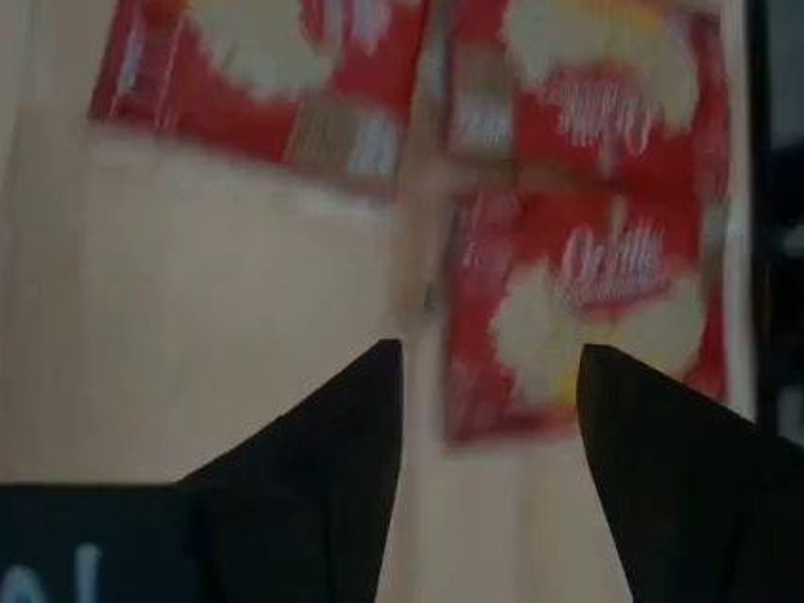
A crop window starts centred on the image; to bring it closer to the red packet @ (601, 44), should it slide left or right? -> right
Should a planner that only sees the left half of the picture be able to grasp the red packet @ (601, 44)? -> no
